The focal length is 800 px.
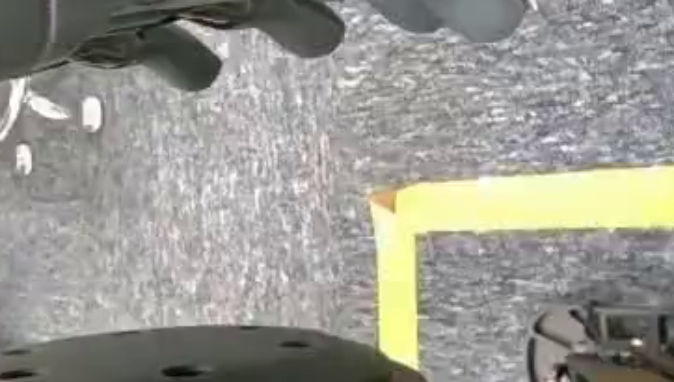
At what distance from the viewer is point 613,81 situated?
58.9 cm

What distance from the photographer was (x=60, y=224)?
3.509ft

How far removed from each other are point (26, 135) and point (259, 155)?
0.48 metres

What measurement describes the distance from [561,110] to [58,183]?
2.366ft

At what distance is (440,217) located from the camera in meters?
0.68

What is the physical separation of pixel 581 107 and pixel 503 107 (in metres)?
0.07

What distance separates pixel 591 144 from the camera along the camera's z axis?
598 mm

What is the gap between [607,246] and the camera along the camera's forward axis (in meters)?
0.59

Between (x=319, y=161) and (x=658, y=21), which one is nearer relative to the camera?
(x=658, y=21)

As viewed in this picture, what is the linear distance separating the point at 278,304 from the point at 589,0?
40.7cm

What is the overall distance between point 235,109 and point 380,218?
226 millimetres

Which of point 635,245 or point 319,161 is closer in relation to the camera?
point 635,245

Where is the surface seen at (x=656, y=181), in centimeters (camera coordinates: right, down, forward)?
(22.2, -0.6, 56.7)

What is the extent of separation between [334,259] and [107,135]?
406mm

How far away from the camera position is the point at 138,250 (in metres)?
0.95

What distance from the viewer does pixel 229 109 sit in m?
0.86

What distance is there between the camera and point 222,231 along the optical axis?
2.819ft

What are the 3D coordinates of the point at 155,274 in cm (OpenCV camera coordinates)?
(-21.5, 10.0, 93.2)

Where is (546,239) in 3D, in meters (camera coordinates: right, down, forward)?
(0.160, 0.038, 0.619)

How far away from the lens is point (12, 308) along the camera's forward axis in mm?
1146
